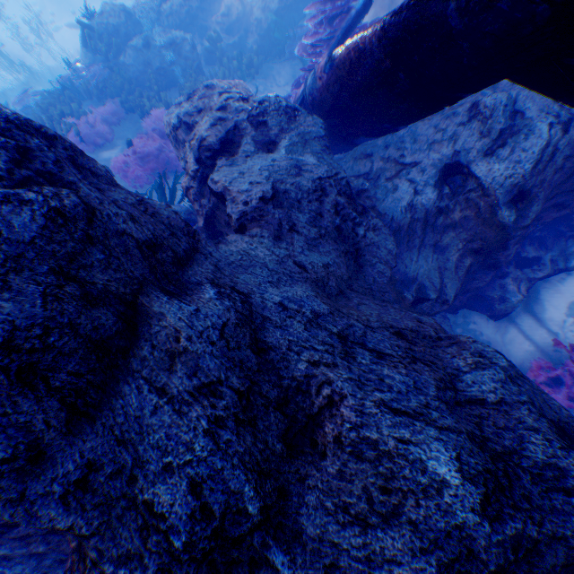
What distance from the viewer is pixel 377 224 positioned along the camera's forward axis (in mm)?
3771

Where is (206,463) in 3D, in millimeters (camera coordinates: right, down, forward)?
(-431, 947, 1542)

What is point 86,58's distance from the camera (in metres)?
11.0

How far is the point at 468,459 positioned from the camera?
1.68 m

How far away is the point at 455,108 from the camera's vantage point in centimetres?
428

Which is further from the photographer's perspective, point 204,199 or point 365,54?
point 204,199

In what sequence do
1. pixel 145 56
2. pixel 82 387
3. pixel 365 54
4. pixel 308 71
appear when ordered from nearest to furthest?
1. pixel 82 387
2. pixel 365 54
3. pixel 308 71
4. pixel 145 56

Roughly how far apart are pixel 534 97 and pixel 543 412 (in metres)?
3.85

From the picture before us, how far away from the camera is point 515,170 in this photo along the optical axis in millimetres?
3518

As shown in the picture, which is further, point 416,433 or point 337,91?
point 337,91

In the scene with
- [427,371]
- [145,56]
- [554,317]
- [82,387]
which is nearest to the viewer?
[82,387]

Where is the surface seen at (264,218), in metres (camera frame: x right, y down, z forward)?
(-0.25, -0.76, 3.20)

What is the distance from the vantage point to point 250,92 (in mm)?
5746

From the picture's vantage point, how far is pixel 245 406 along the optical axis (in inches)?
71.3

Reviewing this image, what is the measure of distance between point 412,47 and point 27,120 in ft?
10.1

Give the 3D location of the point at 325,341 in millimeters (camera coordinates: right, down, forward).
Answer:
(303, 432, 2285)

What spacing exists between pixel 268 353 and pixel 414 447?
1099 mm

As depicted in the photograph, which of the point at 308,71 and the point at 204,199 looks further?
the point at 308,71

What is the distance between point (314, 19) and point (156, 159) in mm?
5170

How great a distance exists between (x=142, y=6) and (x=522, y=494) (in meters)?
16.7

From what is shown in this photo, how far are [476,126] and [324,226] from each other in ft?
8.55

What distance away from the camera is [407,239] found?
429cm

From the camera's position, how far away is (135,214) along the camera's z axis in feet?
7.77
